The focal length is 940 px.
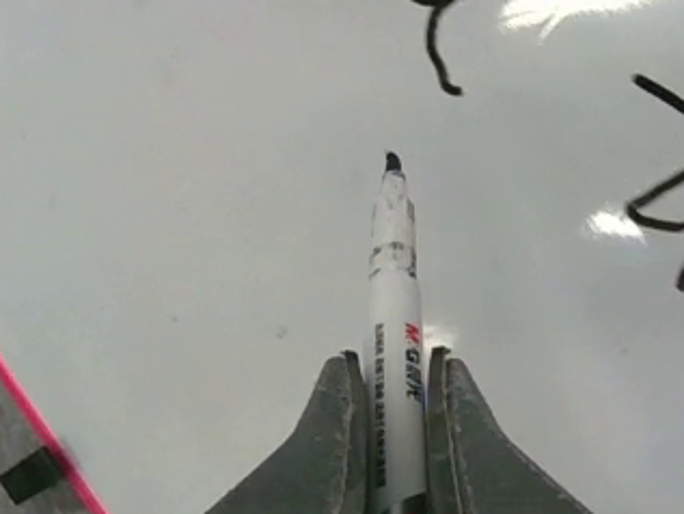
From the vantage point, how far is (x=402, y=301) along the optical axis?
0.154 metres

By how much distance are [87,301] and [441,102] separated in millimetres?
147

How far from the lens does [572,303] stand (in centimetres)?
22.6

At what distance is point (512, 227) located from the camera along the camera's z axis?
0.230 metres

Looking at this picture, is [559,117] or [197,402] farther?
[197,402]

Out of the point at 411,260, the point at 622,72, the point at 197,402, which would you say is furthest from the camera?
the point at 197,402

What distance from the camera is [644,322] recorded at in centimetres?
21.8

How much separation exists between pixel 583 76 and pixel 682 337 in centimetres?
6.6

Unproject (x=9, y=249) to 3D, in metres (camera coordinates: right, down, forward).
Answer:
(-0.112, -0.002, 0.326)

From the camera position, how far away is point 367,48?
0.783ft

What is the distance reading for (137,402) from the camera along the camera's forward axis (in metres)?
0.313

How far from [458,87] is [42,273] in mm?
167

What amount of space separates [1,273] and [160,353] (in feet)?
0.231

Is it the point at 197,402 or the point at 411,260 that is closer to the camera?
the point at 411,260

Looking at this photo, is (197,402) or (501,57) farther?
(197,402)

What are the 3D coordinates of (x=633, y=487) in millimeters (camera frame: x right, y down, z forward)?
(74, 58, 230)

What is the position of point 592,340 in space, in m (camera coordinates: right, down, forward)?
(0.062, 0.020, 0.226)

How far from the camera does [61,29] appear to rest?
292mm

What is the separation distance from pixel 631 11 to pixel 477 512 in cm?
15.2

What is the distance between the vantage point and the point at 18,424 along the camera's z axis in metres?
0.363

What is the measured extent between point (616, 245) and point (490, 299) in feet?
0.119

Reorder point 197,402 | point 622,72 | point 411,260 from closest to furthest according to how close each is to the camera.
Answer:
point 411,260
point 622,72
point 197,402

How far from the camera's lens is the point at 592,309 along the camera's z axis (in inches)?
8.83
